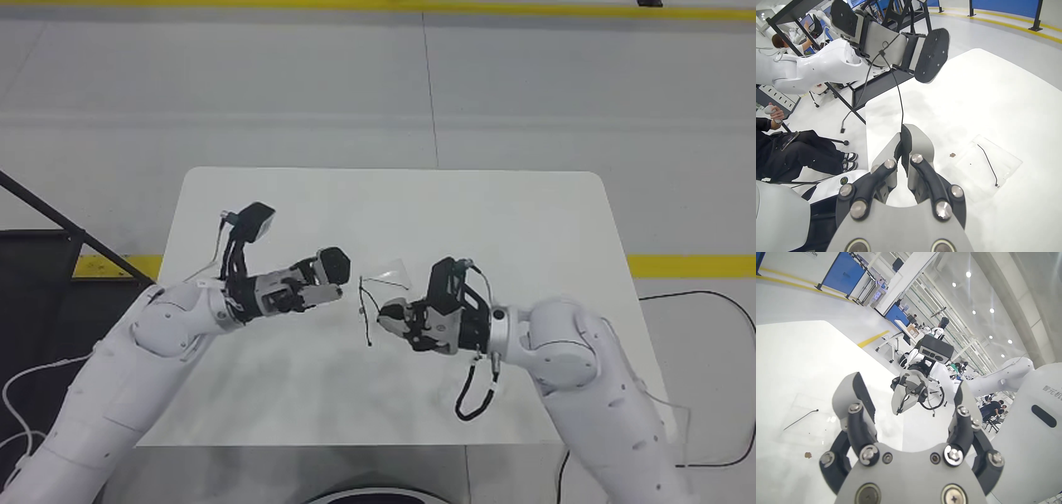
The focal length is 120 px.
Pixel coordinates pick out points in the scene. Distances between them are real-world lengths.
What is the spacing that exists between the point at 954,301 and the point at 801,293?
5.205 m

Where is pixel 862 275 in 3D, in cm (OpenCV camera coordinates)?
(-152.8, -322.1, 336.4)

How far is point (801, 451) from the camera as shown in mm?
211

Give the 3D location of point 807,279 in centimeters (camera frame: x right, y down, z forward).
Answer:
(-217.4, -204.9, 213.5)

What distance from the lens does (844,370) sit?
45.9 centimetres

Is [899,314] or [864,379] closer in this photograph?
[864,379]

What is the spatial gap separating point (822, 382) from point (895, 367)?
2.394 m

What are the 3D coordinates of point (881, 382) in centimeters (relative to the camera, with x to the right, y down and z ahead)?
(-15.7, 2.1, 59.8)

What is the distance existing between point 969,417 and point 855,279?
4727 mm

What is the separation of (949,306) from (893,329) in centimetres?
274.4

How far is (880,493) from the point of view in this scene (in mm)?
46

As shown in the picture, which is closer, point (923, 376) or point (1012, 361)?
point (923, 376)

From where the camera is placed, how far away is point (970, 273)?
3805 millimetres

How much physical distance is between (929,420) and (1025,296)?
4.777m

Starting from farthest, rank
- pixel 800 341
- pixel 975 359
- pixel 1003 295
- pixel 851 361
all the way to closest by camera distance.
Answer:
pixel 975 359
pixel 1003 295
pixel 851 361
pixel 800 341

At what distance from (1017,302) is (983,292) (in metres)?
1.273

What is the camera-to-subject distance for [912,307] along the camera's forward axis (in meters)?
5.389

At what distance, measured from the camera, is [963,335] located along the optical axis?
558.6cm

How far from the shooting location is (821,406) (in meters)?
0.298

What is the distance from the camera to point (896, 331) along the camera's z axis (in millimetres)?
5010

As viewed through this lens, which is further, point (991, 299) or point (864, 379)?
point (991, 299)

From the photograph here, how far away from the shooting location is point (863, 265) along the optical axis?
3092 mm

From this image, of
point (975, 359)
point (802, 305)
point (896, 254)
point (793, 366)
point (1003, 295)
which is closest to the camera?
point (793, 366)
